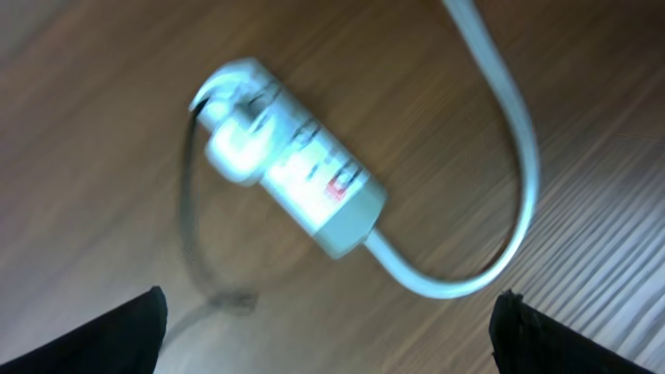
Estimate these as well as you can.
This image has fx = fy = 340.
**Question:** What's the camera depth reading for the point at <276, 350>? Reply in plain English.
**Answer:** The camera depth at the point at <276, 350> is 12 inches.

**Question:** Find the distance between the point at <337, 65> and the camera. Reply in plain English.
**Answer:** From where the picture was taken, the point at <337, 65> is about 14 inches away.

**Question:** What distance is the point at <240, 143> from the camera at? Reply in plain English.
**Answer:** The point at <240, 143> appears at a camera distance of 11 inches.

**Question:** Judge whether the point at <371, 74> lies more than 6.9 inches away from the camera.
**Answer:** Yes.

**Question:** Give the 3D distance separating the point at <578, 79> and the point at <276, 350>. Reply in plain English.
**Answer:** As the crow flies, the point at <578, 79> to the point at <276, 350> is 15 inches.

